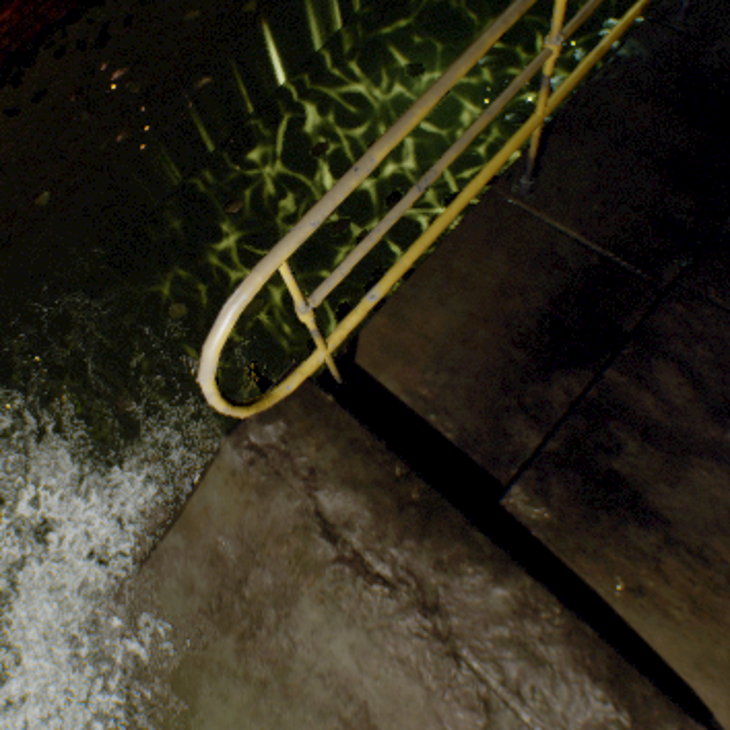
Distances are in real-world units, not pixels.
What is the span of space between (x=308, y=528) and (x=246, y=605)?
1.38ft

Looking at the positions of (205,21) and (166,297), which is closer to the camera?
(205,21)

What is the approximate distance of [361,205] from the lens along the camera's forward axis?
8913 mm

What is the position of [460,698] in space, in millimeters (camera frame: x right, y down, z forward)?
(265, 994, 2309)

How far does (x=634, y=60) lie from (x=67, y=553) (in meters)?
7.73

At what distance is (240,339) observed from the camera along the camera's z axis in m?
8.50

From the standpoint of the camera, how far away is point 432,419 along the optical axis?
2.83m

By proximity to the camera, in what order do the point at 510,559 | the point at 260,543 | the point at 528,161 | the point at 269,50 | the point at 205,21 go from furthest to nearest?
the point at 269,50, the point at 205,21, the point at 528,161, the point at 260,543, the point at 510,559

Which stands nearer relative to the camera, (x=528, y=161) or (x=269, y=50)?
(x=528, y=161)

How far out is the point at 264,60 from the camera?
8.14 metres

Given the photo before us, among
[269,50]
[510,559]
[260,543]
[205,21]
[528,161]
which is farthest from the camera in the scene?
[269,50]

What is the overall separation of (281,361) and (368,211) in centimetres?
238

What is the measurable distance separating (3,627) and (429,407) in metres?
7.25

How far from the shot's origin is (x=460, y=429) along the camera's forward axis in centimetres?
281

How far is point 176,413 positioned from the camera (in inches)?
327

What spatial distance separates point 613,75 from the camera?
324cm

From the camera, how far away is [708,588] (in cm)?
243

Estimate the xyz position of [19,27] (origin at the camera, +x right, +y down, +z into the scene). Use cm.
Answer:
(-316, -308, 524)

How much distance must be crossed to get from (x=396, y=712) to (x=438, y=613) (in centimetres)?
35

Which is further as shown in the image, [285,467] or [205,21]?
[205,21]

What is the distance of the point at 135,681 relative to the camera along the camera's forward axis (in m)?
2.70

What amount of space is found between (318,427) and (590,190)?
5.39 feet

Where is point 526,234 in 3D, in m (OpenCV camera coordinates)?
(0.70, -0.61, 3.04)
